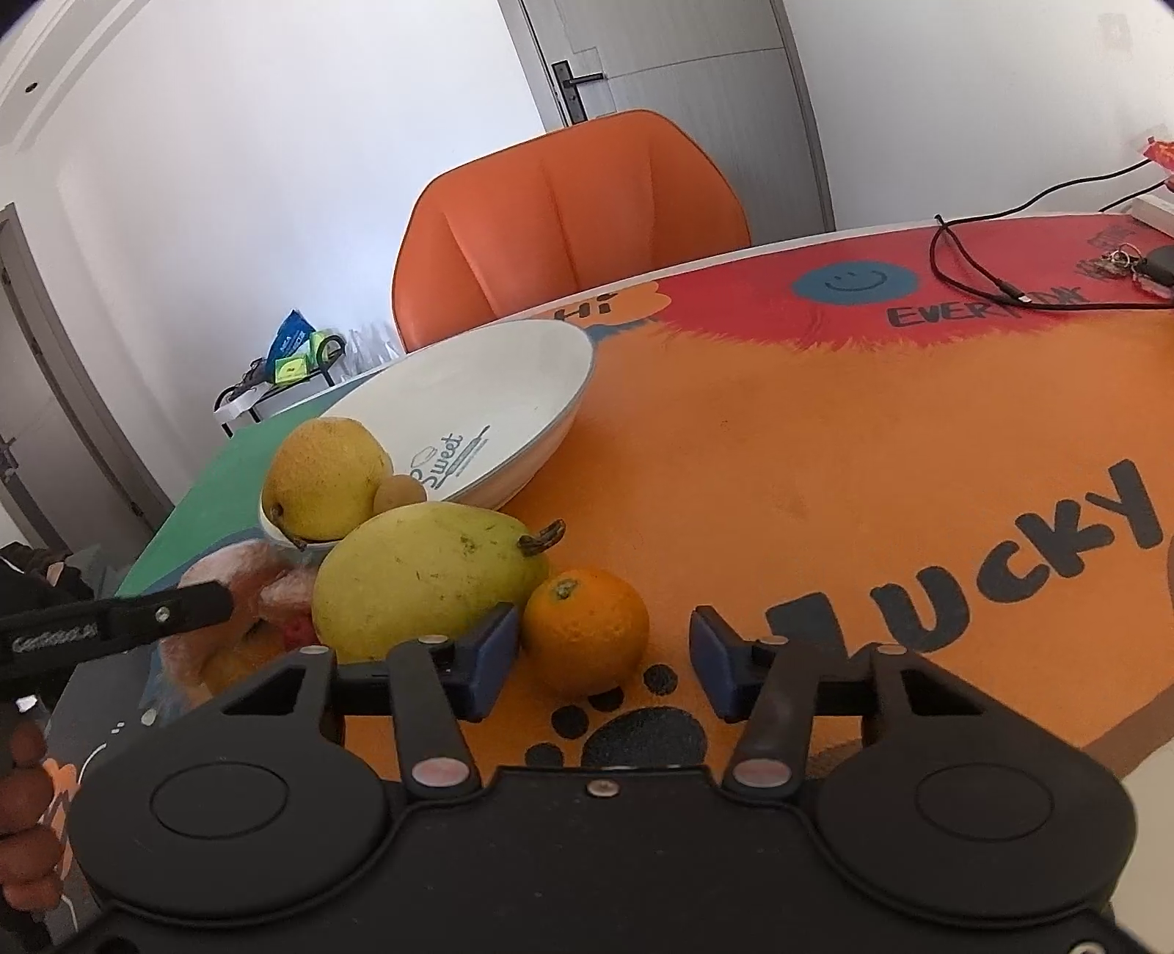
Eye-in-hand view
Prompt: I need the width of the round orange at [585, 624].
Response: Approx. 37 mm.

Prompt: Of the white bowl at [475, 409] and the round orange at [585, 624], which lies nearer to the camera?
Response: The round orange.

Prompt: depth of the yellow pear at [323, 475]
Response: Approx. 224 mm.

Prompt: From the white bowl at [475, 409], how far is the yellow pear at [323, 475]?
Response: Approx. 121 mm.

